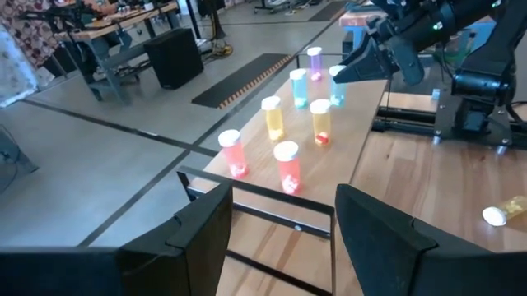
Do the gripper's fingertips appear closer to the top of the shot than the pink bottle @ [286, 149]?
No.
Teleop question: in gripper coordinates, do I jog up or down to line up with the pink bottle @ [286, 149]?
Down.
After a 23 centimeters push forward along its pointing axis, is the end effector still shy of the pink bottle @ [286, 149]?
No.
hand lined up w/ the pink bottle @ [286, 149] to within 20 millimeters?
No.
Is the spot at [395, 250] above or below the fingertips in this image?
Below.
